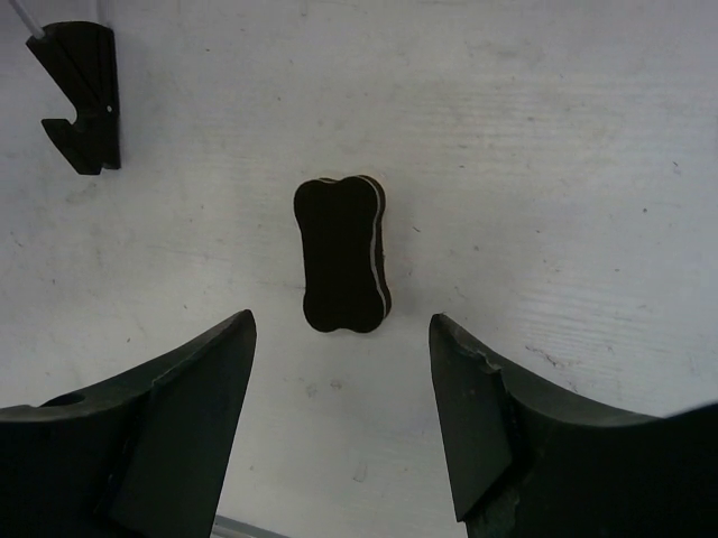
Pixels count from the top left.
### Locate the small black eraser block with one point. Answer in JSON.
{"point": [342, 252]}

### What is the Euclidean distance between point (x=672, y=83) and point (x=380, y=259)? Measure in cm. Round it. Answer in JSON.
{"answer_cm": 13}

